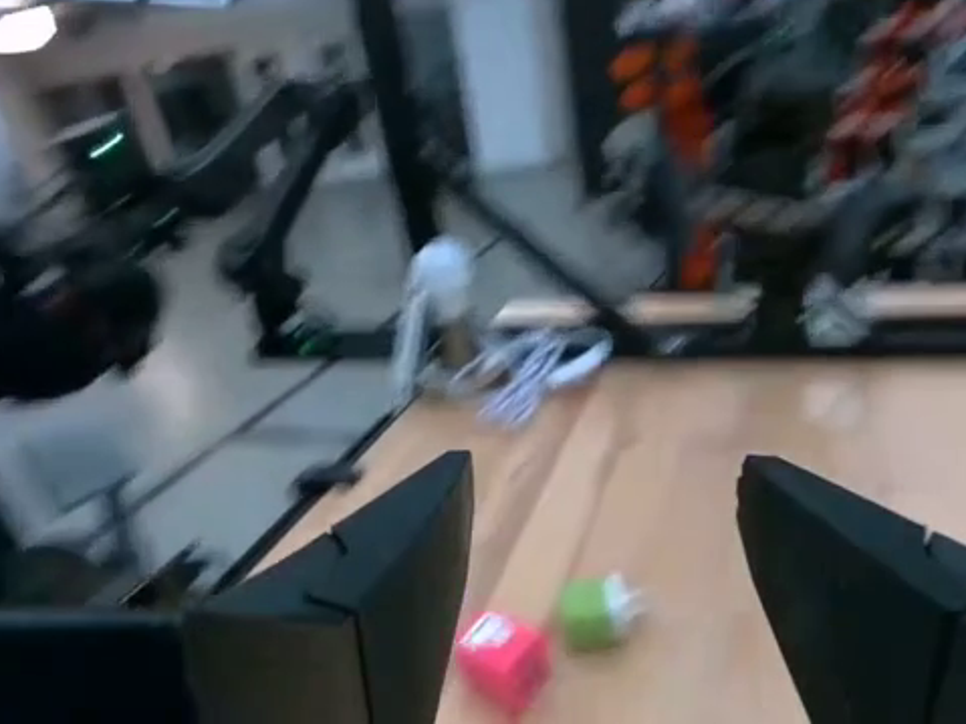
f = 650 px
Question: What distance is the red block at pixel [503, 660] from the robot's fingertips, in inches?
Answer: Roughly 9.8 in

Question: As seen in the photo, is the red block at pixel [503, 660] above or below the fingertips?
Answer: Below

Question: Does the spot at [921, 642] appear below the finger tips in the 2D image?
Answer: Yes

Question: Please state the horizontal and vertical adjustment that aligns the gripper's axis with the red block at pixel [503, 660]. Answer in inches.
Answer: Left: 1.1 in, down: 7.7 in

